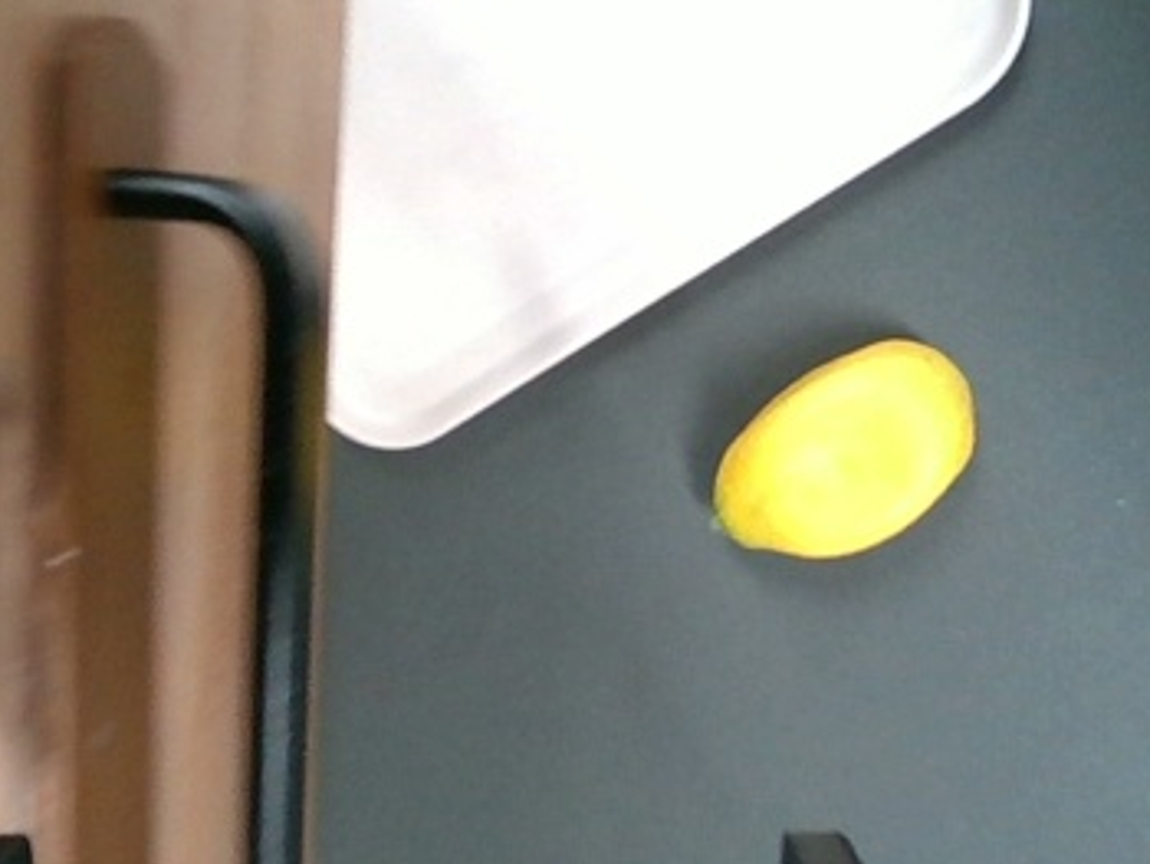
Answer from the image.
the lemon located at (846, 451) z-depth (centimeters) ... 38.2
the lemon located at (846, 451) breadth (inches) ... 2.2
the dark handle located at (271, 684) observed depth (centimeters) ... 17.1
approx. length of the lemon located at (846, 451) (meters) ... 0.084
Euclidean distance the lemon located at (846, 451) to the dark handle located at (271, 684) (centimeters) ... 25.4
